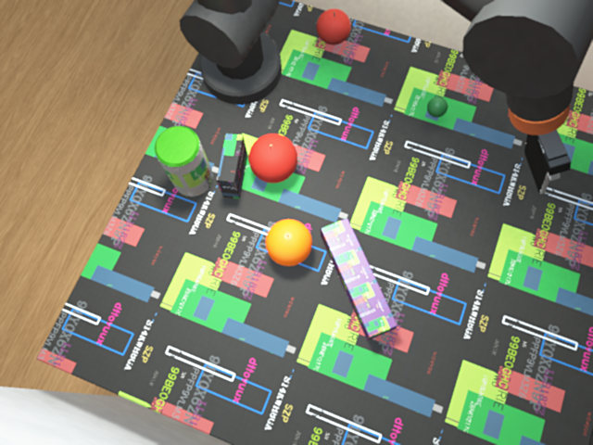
**Question:** How far does the camera sit from the ball near (437,107) in millimeters? Digits only.
**Answer:** 906

**Question:** How far away does the box near (358,279) sit from the point where this was shot in millimeters? Digits only.
**Answer:** 809

**Question:** From this vantage point, how far off is the surface at (67,24) in millimeters? Digits only.
**Answer:** 1873

**Question:** Guess how far the can near (183,160) is from the lens. Measure in millimeters. Digits only.
**Answer:** 788

**Question:** In this picture, how far from the camera is the surface at (126,331) in millimeters? Digits only.
**Answer:** 833

**Question:** Find the difference in distance from the camera, the surface at (357,3) versus the surface at (42,441). Measure in millimeters. Digits only.
**Answer:** 730

**Question:** Checking: how far is the surface at (253,44) from my camera right now in millimeters? Digits only.
**Answer:** 843

**Question:** Please give distance of the box near (358,279) from the can near (183,160). Measure in millimeters. Digits only.
**Answer:** 304

